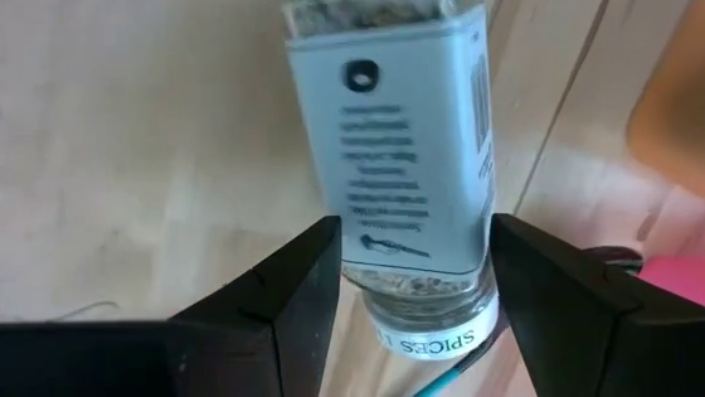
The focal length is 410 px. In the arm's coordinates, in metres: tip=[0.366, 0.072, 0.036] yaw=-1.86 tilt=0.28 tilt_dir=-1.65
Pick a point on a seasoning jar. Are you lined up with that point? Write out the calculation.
Seasoning jar: pixel (385, 44)
Where the gripper would land: (426, 237)
Gap right in the picture ≈ -0.012 m
Gap up in the picture ≈ 0.050 m
Picture right, in the arm's axes = (cos(yaw), sin(yaw)) = (cos(-1.86), sin(-1.86)) = (-0.285, -0.958)
Picture up, in the arm's axes = (-sin(yaw), cos(yaw)) = (0.958, -0.285)
Move = gap right × picture right + gap up × picture up = -0.012 × (-0.285, -0.958) + 0.050 × (0.958, -0.285) = (0.051, -0.003) m
Goal = tip + move = (0.366, 0.072) + (0.051, -0.003) = (0.417, 0.069) m
Distance to move = √(0.051² + (-0.003)²) = 0.051 m
Lined up (within 0.02 m)? 0.051 ≥ 0.02, so no
